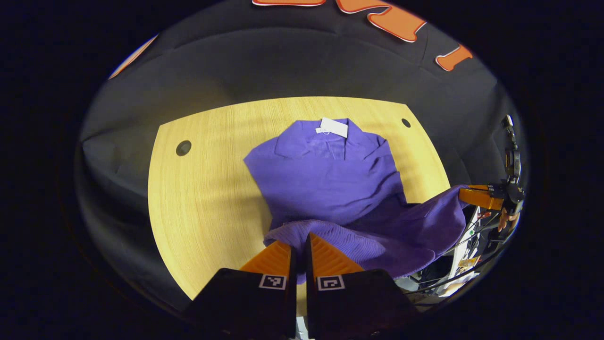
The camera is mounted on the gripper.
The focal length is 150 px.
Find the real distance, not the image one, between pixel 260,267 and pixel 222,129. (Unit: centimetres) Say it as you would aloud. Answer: Forty-two centimetres.
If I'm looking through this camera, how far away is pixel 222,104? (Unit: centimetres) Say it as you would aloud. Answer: Forty centimetres.
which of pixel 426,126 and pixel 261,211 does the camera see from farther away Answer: Pixel 426,126.
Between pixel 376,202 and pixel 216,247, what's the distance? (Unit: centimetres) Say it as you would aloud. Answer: Forty centimetres.
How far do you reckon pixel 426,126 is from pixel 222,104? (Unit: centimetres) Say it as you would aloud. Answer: Ninety-five centimetres.
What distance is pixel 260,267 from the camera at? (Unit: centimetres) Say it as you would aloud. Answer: Seven centimetres.
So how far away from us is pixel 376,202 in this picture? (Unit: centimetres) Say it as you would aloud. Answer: Thirty-five centimetres.
